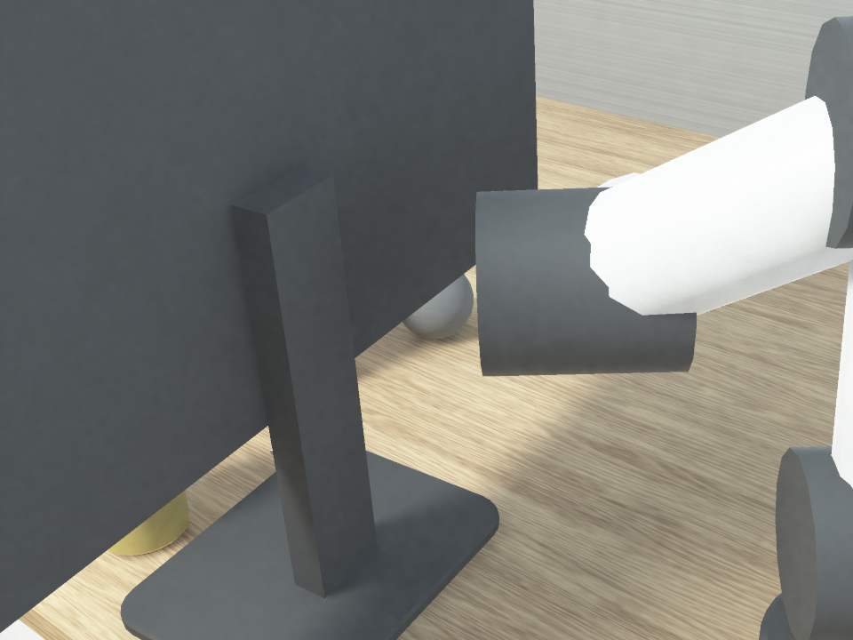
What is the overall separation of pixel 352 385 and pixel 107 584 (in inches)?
9.00

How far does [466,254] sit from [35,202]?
37.5 cm

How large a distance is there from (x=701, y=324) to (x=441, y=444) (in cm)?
26.8

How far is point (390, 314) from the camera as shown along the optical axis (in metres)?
0.800

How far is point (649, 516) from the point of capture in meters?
0.833

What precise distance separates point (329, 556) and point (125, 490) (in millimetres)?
170

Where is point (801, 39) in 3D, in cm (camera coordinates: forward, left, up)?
(125.3, -38.4, 28.8)

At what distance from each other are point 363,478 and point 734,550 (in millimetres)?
247

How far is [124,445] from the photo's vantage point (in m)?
0.628

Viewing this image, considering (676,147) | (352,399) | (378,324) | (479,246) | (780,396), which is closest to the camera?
(479,246)

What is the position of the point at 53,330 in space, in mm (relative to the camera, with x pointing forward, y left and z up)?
(570, 174, -5)

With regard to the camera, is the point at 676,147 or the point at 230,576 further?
the point at 676,147

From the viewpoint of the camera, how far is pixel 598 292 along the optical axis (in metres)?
0.614

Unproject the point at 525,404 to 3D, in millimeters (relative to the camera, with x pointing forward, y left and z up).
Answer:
(954, -77, -66)

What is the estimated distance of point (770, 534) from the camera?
808mm

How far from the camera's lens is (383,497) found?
85.4cm

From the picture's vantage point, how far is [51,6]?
0.524 metres

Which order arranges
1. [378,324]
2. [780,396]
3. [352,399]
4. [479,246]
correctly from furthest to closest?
[780,396], [378,324], [352,399], [479,246]

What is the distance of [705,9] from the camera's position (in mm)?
1309

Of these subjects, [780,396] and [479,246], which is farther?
[780,396]

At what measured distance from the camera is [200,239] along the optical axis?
63.5cm

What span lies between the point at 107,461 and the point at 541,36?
99.0 cm

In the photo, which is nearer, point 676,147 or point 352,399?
point 352,399
